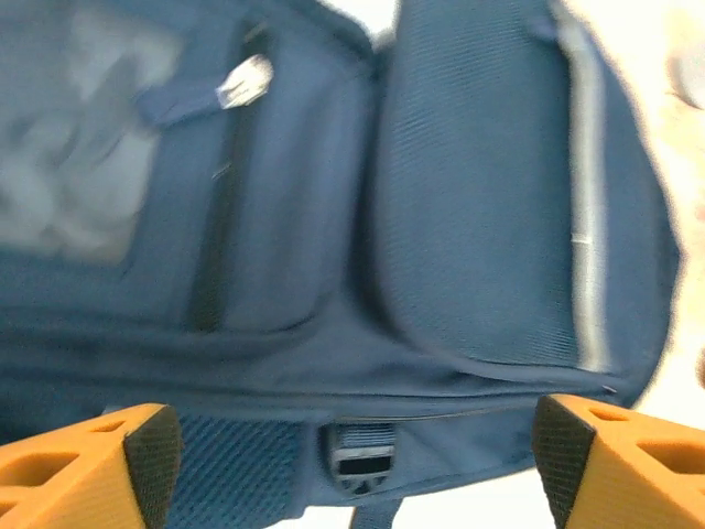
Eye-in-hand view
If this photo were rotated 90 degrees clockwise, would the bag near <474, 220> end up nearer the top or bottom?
bottom

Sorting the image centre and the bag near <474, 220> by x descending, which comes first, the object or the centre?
the object

